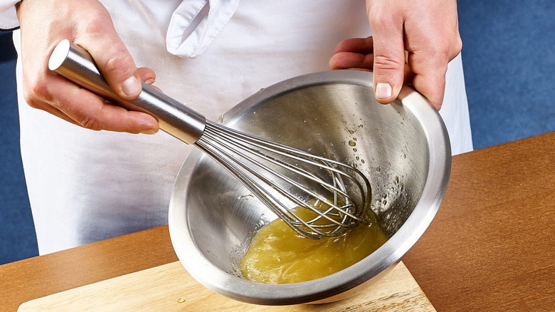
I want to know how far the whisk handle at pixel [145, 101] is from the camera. I'd say 56.3 cm.
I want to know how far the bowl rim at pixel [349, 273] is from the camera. I'd say 52.7 cm.
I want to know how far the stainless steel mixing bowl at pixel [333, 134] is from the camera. I'd say 68.9 cm.
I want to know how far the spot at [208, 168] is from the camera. I'd say 65.7 cm.
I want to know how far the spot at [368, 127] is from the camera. I'd say 66.1 cm.
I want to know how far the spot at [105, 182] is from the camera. I'd say 81.7 cm.
